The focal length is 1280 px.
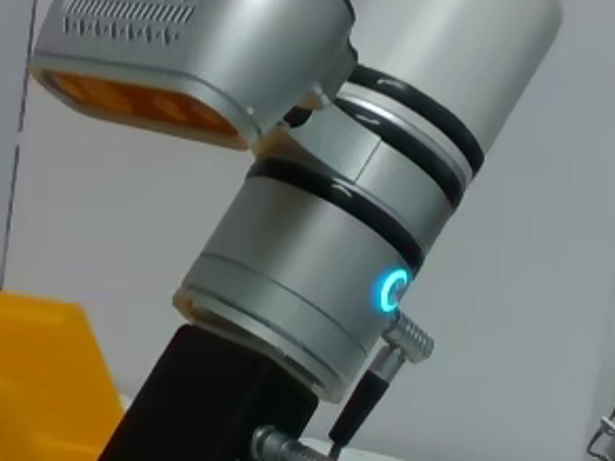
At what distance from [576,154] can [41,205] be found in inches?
13.83

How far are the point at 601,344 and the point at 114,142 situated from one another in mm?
338

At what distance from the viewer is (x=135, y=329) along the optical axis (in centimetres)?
86.7

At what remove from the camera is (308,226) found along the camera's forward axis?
1.135 feet

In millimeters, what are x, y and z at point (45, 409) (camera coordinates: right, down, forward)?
(-115, 79, 554)

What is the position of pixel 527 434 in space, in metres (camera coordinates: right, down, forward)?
(0.139, 0.130, 0.830)

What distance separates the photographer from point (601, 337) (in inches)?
32.25

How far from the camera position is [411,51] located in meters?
0.370

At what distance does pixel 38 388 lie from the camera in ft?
1.812

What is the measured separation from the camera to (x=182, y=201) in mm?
850

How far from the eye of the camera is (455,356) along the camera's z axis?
83.1 cm

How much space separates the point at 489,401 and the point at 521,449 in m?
0.036

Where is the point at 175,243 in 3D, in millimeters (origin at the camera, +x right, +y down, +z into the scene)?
(-88, 8, 854)

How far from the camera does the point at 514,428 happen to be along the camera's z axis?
2.726 feet

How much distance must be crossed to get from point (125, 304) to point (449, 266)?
219 millimetres

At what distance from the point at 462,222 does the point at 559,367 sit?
0.358ft

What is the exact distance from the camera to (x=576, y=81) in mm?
802
